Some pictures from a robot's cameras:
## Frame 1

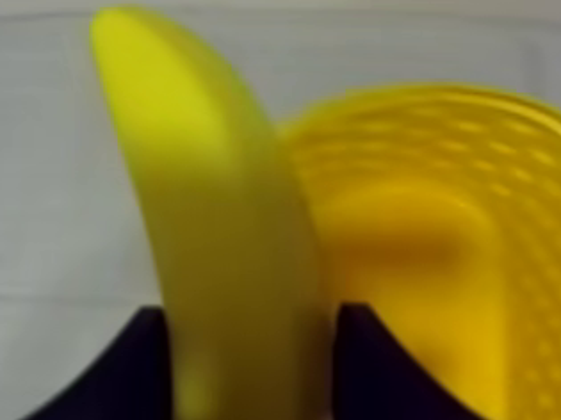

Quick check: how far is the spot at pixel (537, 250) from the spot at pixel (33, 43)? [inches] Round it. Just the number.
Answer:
14
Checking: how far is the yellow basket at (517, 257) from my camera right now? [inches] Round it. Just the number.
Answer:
15
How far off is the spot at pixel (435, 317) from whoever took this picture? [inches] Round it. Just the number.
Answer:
15
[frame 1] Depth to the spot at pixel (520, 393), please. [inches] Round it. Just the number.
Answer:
14
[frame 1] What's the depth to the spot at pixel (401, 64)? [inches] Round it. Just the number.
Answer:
17
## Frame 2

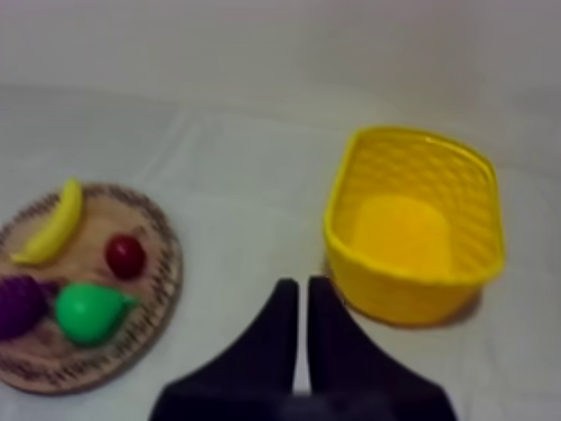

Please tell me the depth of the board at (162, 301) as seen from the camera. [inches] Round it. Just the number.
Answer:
18
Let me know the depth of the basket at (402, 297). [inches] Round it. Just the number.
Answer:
15
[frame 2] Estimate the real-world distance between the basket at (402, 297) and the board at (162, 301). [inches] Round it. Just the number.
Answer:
10
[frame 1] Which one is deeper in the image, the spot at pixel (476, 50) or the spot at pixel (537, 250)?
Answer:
spot at pixel (476, 50)
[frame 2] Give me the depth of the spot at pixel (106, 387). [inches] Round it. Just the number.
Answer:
15
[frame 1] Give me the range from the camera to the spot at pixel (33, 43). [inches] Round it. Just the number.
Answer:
18
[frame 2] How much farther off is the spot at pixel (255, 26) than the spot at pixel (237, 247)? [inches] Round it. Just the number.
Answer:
4
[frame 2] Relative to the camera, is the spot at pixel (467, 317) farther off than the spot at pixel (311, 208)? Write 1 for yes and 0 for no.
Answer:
0
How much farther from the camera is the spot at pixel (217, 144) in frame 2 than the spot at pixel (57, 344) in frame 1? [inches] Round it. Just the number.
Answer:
10
